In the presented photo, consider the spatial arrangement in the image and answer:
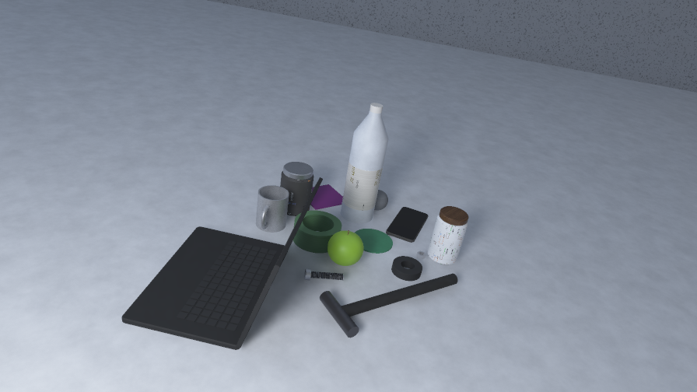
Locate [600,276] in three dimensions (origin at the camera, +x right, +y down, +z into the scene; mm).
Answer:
(640, 204, 1273)

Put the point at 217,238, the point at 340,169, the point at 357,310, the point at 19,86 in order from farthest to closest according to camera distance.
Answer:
the point at 19,86 → the point at 340,169 → the point at 217,238 → the point at 357,310

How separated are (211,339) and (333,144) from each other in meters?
0.992

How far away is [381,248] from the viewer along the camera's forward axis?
1.226 metres

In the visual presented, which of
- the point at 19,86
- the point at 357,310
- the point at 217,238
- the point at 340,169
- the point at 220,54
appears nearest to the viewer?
the point at 357,310

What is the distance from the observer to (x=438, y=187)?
157.9 cm

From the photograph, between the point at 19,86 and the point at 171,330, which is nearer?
the point at 171,330

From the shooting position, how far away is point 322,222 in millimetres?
1245

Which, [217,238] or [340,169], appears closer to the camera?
[217,238]

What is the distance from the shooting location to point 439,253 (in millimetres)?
1196

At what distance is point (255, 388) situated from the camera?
82.1cm

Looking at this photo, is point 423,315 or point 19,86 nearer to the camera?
point 423,315

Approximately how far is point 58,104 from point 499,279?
59.60 inches

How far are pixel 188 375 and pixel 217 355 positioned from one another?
0.061m

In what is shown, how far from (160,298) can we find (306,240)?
0.346 meters

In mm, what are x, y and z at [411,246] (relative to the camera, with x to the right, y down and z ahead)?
(157, 126, 1263)

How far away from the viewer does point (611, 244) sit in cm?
142.7

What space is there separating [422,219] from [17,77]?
158.5 centimetres

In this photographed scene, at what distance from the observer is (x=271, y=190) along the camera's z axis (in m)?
1.245

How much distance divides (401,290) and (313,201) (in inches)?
16.51

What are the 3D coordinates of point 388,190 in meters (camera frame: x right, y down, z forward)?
(0.121, -0.018, 1.513)

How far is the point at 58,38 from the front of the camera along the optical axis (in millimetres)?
2361

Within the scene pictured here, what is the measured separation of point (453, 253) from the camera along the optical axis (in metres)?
1.193
